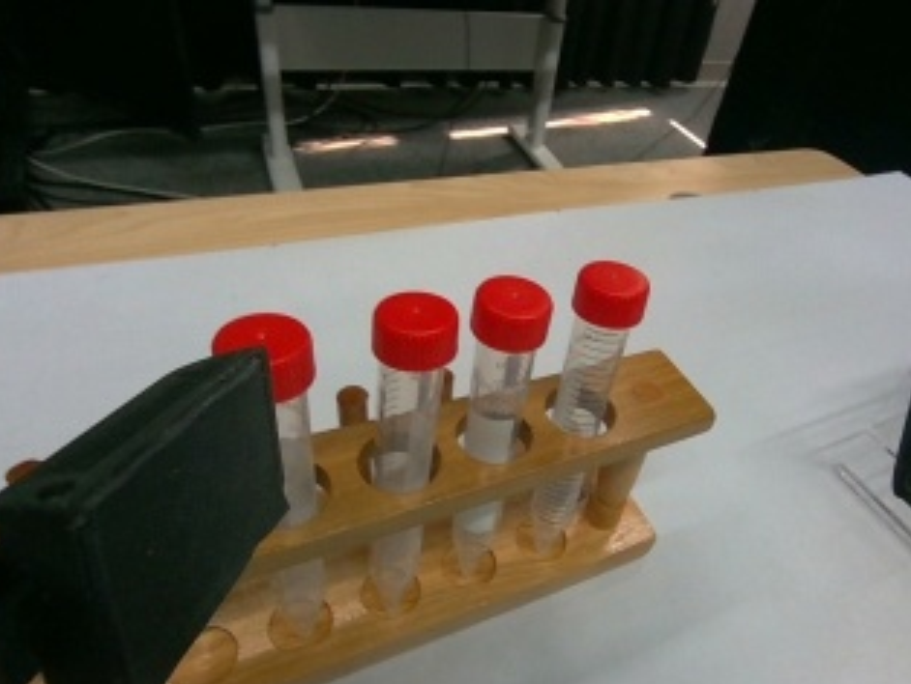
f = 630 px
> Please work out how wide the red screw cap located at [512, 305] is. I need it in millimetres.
18mm
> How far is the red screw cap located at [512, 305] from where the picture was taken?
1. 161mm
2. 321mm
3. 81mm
1
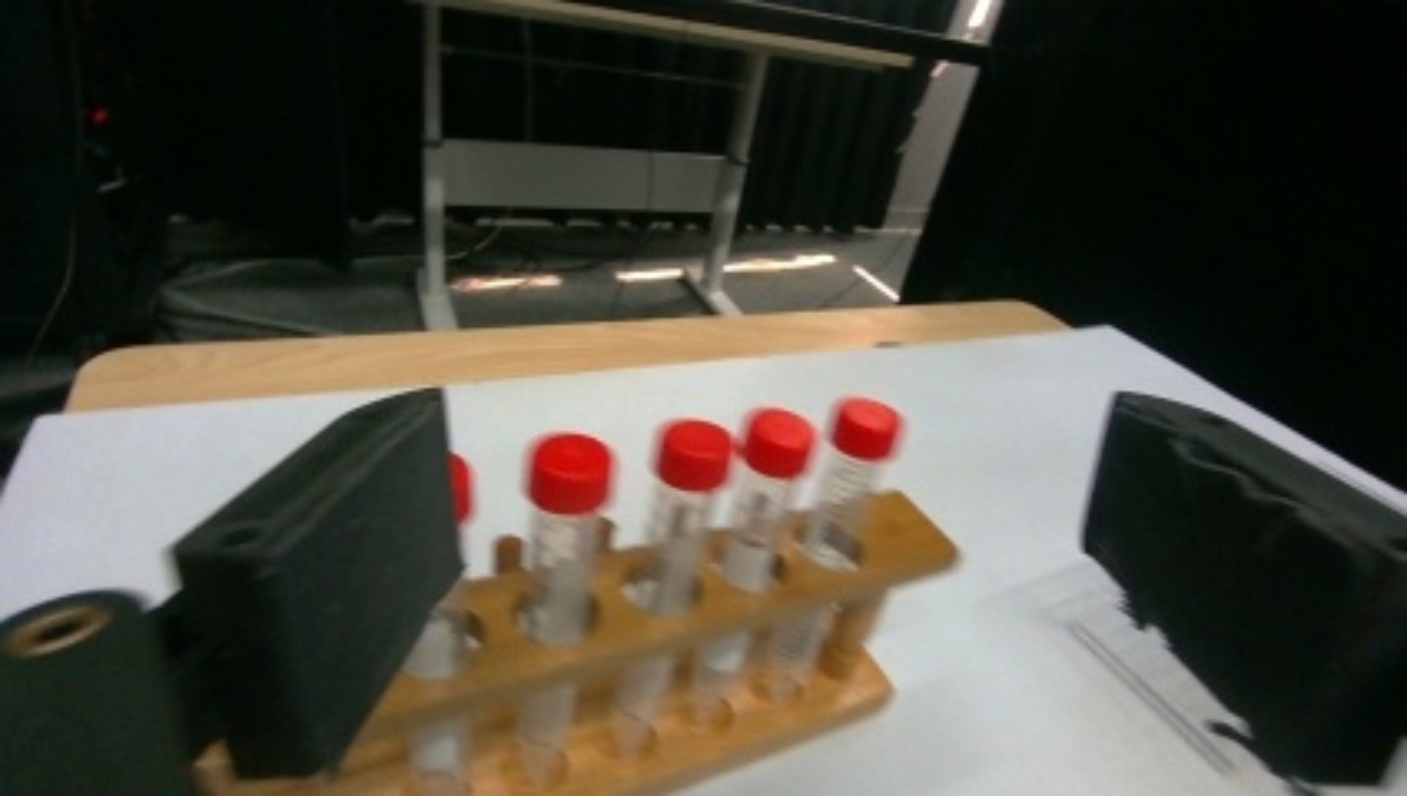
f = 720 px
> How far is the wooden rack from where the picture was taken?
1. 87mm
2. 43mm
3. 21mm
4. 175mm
4
